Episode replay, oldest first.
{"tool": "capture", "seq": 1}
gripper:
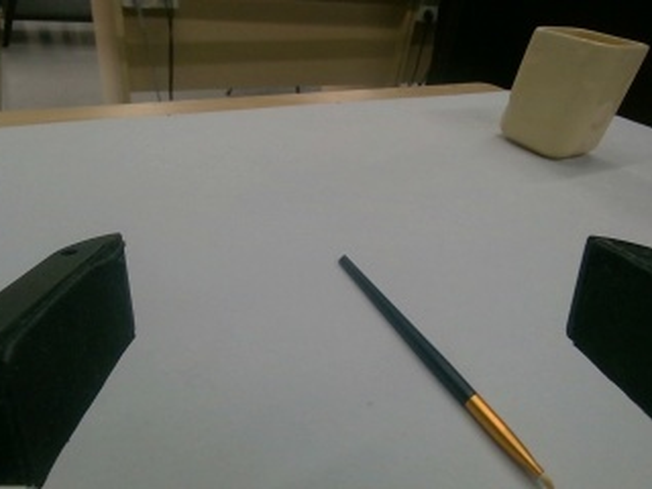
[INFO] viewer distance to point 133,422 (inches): 6.5
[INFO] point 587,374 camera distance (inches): 8.9
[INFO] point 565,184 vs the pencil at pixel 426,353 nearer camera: pencil at pixel 426,353
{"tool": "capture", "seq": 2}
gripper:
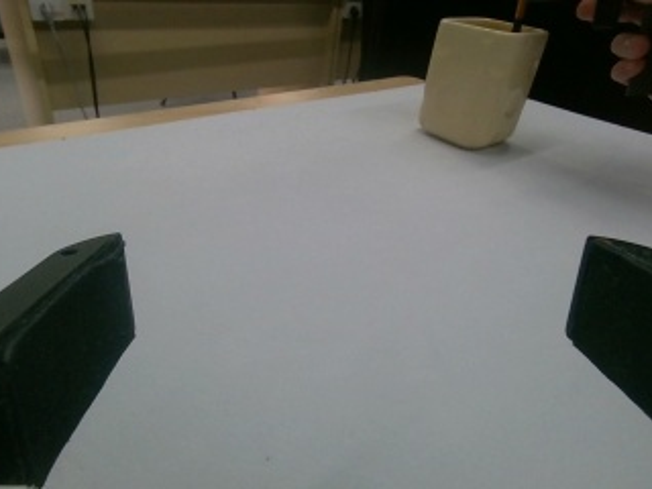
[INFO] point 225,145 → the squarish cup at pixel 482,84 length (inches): 9.6
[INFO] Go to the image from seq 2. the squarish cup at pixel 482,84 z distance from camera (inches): 16.4
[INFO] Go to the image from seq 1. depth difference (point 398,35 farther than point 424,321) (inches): 66.6
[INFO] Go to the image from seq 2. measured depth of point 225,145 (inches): 15.9
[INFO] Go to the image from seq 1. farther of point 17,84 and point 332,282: point 17,84
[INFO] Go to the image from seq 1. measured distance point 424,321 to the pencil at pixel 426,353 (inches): 1.1
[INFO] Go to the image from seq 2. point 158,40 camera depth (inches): 57.9
